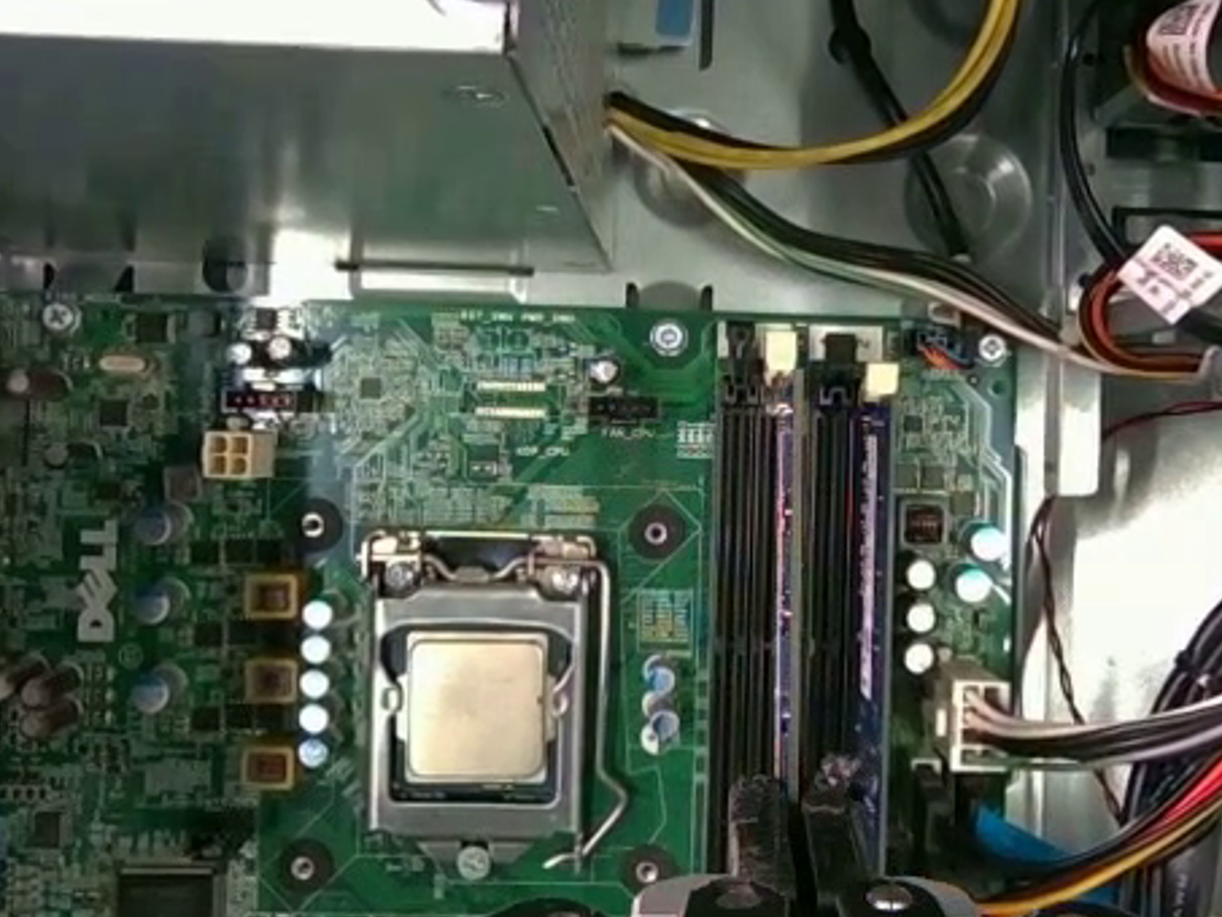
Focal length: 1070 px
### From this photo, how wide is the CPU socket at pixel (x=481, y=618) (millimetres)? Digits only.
48

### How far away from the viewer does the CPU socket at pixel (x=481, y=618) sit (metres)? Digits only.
0.230

